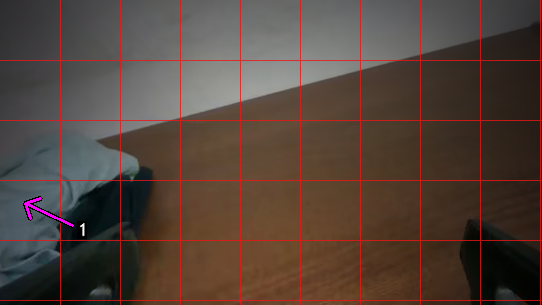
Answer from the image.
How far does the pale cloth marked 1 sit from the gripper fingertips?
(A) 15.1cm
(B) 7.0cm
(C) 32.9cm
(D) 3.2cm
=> C
